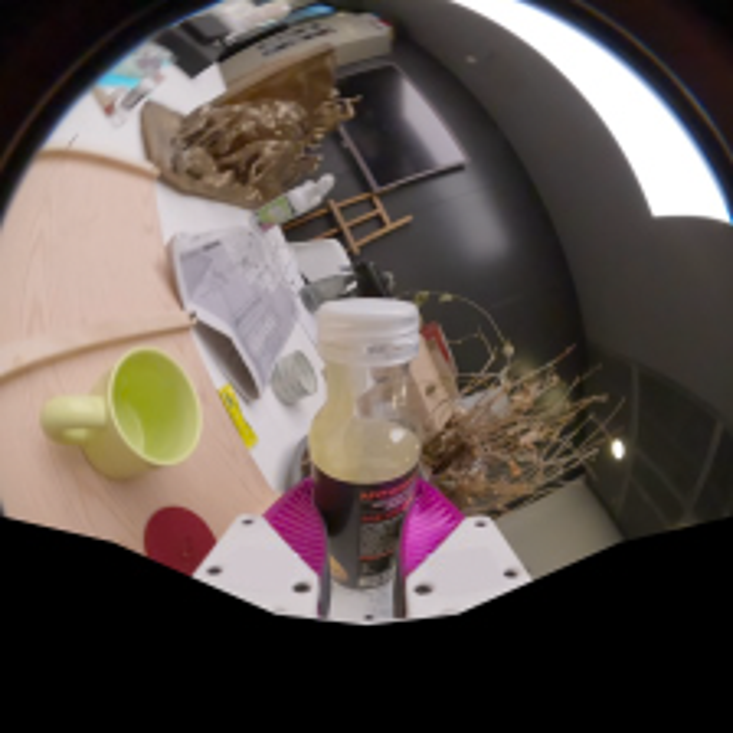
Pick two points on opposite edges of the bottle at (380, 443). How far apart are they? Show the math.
Real size ≈ 4.1 cm
Endpoints: (309, 443), (420, 443)
Apparent size = 420 - 309 = 111 px
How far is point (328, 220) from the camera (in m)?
2.19
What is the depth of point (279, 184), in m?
0.66
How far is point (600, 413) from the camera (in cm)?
220.4
